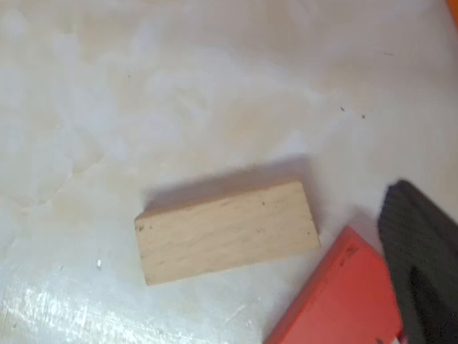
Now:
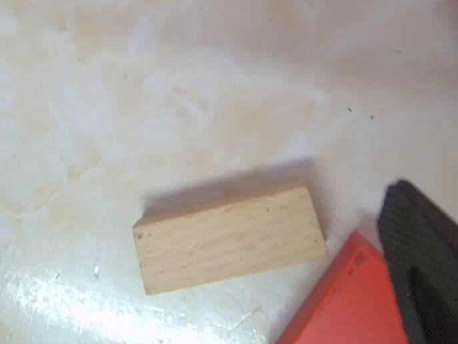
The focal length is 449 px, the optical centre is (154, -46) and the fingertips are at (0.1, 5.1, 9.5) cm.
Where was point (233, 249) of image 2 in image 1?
[230, 241]
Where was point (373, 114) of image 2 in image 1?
[364, 113]
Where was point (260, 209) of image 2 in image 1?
[256, 203]
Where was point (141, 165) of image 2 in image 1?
[143, 161]
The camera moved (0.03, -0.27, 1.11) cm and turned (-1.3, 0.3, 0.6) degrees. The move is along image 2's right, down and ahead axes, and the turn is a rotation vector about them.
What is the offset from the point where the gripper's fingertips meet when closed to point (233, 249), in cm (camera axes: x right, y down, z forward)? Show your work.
Match in image 1: (230, 241)
Lens distortion: small
Without the rotation = (230, 241) rotated by (1.3, -0.3, -0.6) degrees = (229, 226)
Disparity in y = 226 − 249 = -23 px
Pixels from centre = 226 − (-46) = 272 px
Depth = (focal length × move down − pixels from centre × move ahead) / disparity = (449 × (-0.27) − 272 × 1.11) / (-23) = (-121.23 − 301.92) / (-23) = -423.15 / (-23) = 18.4 cm
Right of the camera ≈ 3.2 cm
Down from the camera ≈ 11.3 cm
From the fingertips = (right, down, depth) − fingertips = (3.2, 11.3, 18.4) − (0.1, 5.1, 9.5) = (3.1, 6.2, 8.9) cm
Between the fingers? no
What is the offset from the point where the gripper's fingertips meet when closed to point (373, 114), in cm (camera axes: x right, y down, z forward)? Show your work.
Match in image 1: (364, 113)
Lens distortion: small
Without the rotation = (364, 113) rotated by (1.3, -0.3, -0.6) degrees = (361, 99)
Disparity in y = 99 − 114 = -15 px
Pixels from centre = 99 − (-46) = 145 px
Depth = (focal length × move down − pixels from centre × move ahead) / disparity = (449 × (-0.27) − 145 × 1.11) / (-15) = (-121.23 − 160.95) / (-15) = -282.18 / (-15) = 18.8 cm
Right of the camera ≈ 9.2 cm
Down from the camera ≈ 6.2 cm
From the fingertips = (right, down, depth) − fingertips = (9.2, 6.2, 18.8) − (0.1, 5.1, 9.5) = (9.1, 1.1, 9.3) cm
Between the fingers? no
